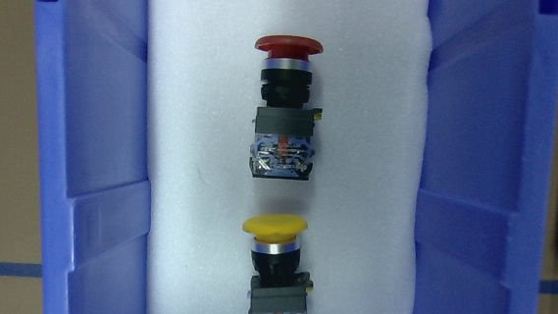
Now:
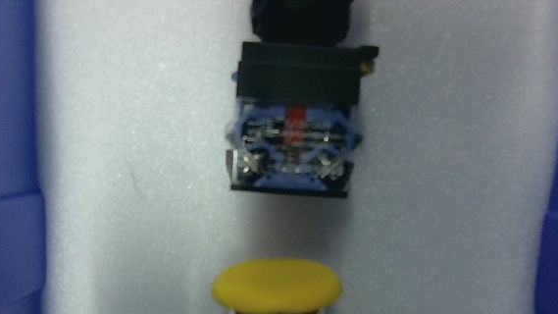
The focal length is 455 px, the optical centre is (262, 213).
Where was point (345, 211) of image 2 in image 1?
[311, 189]
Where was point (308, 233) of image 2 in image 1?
[291, 200]
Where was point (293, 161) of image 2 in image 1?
[282, 163]
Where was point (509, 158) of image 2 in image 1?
[397, 160]
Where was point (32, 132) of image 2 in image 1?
[146, 148]
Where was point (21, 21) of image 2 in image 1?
[143, 91]
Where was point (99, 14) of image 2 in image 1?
[181, 86]
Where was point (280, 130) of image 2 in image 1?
[276, 148]
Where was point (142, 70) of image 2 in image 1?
[203, 115]
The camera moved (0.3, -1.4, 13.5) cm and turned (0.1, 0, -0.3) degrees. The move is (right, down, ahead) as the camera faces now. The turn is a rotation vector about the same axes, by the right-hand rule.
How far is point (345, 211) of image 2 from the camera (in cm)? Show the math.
Match in image 1: (311, 189)
Lens distortion: small
With the camera's turn undone = (311, 189) rotated by (-0.1, 0, 0.3) degrees = (311, 190)
Shift in x = 311 - 345 = -34 px
Pixels from centre = 311 - 262 = 49 px
Depth = (focal length · move right - pixels from centre · move ahead) / shift = (455 · 0.3 - 49 · 13.5) / (-34) = (136.5 - 661.5) / (-34) = -525 / (-34) = 15.4 cm
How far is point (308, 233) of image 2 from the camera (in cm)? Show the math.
Match in image 1: (291, 200)
Lens distortion: small
With the camera's turn undone = (291, 200) rotated by (-0.1, 0, 0.3) degrees = (291, 201)
Shift in y = 201 - 233 = -32 px
Pixels from centre = 201 - 213 = -12 px
Depth = (focal length · move down - pixels from centre · move ahead) / shift = (455 · (-1.4) - (-12) · 13.5) / (-32) = (-637 - (-162)) / (-32) = -475 / (-32) = 14.8 cm
